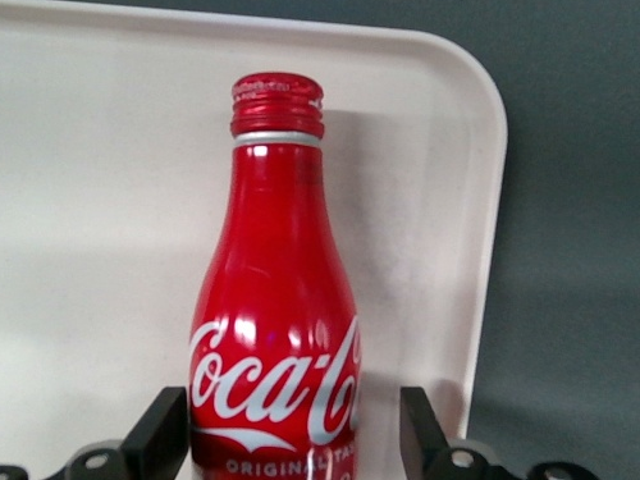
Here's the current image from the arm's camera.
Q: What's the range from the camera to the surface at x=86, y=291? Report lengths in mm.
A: 188 mm
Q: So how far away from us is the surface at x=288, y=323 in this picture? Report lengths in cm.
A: 12.7 cm
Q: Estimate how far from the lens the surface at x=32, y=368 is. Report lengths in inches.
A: 7.5 in
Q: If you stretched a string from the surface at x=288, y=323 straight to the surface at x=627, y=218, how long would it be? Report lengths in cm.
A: 12.8 cm
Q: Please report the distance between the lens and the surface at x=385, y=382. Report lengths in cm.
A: 17.9 cm
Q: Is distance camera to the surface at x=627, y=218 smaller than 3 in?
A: no
